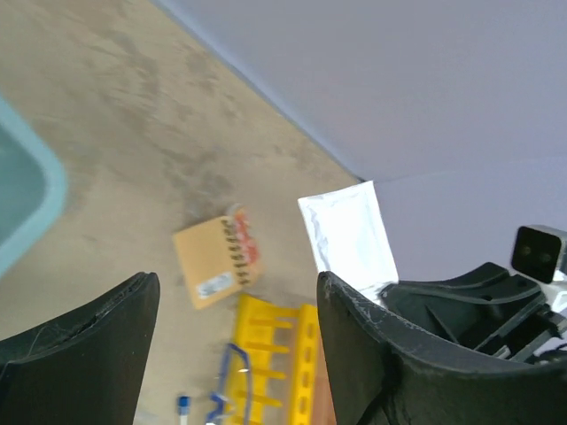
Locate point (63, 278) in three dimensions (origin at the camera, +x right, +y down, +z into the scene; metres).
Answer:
(-0.210, 0.063, 0.346)

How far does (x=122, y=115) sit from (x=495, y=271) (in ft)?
1.318

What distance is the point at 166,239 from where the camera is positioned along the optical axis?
0.453 meters

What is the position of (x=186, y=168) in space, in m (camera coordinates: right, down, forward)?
(-0.128, -0.058, 0.493)

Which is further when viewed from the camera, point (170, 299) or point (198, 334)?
point (198, 334)

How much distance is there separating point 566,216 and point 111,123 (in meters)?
0.829

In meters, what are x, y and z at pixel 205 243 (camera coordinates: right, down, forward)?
(-0.101, 0.040, 0.484)

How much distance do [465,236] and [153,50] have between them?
73.1cm

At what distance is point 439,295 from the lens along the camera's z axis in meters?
0.285

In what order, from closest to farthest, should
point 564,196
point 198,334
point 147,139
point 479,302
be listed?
point 479,302 < point 147,139 < point 198,334 < point 564,196

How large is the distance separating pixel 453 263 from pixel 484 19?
0.517 meters

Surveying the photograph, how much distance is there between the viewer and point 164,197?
0.456 m

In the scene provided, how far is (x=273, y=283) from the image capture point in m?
0.624

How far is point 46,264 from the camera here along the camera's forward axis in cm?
33.6

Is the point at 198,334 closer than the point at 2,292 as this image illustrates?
No

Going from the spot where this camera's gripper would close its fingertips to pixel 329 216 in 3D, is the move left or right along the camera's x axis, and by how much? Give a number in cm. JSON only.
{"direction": "right", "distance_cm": 4.9}

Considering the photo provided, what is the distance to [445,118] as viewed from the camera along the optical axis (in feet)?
2.354

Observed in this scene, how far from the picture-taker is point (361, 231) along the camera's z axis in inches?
10.74

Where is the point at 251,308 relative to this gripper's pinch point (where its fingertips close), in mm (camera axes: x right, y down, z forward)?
(-29, 113, 401)

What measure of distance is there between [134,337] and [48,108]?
0.331 metres

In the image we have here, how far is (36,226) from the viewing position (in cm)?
20.1

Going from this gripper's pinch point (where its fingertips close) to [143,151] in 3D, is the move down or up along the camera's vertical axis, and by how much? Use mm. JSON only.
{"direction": "up", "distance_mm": 98}

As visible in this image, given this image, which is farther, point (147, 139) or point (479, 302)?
point (147, 139)

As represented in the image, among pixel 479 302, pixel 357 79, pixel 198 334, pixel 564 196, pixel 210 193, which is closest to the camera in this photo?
pixel 479 302

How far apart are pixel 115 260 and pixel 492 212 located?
775 millimetres

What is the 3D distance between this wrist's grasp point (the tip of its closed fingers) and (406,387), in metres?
0.091

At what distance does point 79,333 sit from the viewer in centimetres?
8.1
